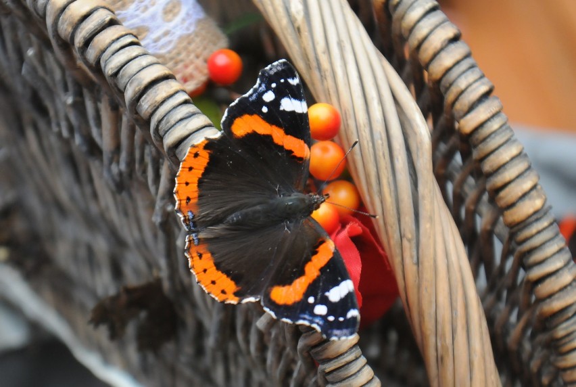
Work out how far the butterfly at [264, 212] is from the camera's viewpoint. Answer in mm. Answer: 188 millimeters
